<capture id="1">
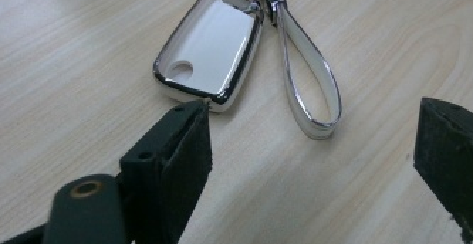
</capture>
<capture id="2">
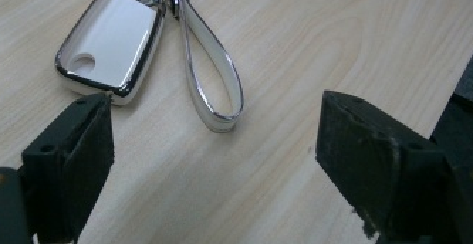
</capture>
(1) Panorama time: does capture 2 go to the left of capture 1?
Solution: no
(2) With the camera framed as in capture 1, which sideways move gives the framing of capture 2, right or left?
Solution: right
